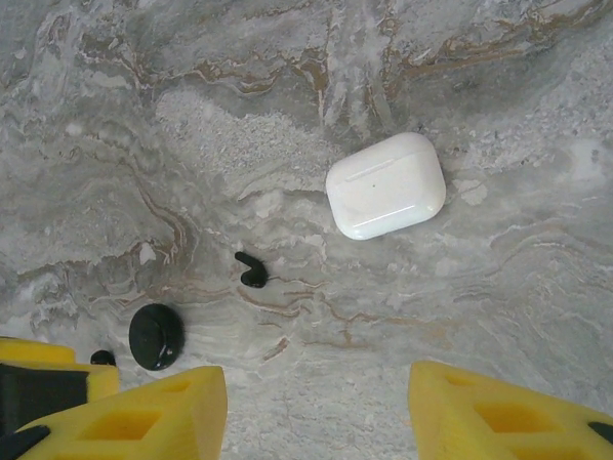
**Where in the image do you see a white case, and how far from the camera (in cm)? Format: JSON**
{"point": [384, 184], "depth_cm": 19.2}

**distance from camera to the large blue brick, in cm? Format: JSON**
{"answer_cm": null}

